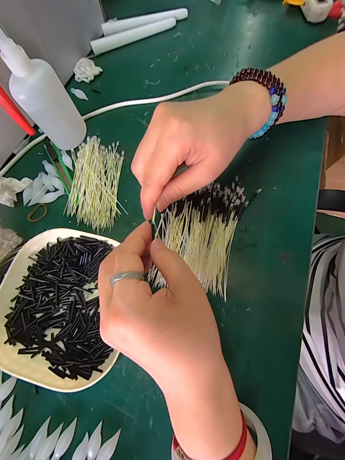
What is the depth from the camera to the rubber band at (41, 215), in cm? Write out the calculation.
Edge pixels: (46, 204), (29, 221)
Real size parallel to the image plane ≈ 3.0 cm
Apparent size = √((46 - 29)² + (221 - 204)²) = 24 px
Focal length ≈ 190 px
Depth = focal length · real size / apparent size = 190 · 3.0 / 24 = 23.8 cm
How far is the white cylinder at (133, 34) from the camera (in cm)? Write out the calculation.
Edge pixels: (91, 49), (175, 23)
Real size parallel to the image plane ≈ 15.3 cm
Apparent size = √((175 - 91)² + (49 - 23)²) = 88 px
Depth = focal length · real size / apparent size = 190 · 15.3 / 88 = 33.0 cm
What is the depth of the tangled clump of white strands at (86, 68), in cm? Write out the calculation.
Edge pixels: (93, 61), (75, 81)
Real size parallel to the image plane ≈ 4.3 cm
Apparent size = √((93 - 75)² + (81 - 61)²) = 27 px
Depth = focal length · real size / apparent size = 190 · 4.3 / 27 = 30.3 cm
